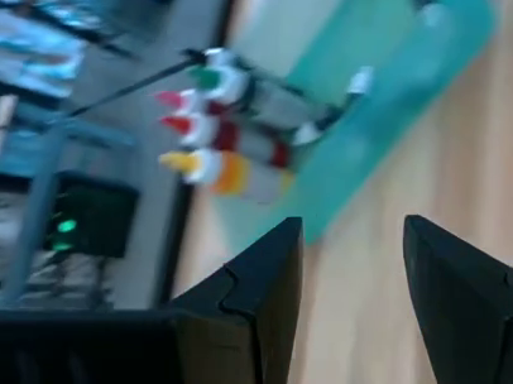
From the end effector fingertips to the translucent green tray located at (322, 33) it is 33.2 centimetres.
